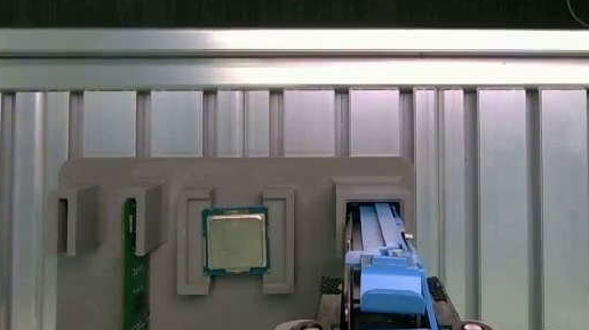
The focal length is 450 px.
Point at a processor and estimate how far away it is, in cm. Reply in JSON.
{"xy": [236, 239], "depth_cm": 24.8}
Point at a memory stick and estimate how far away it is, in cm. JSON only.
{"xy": [134, 299], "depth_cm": 24.3}
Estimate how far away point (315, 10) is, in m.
1.093
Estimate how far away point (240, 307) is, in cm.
25.8
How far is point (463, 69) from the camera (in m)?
0.282
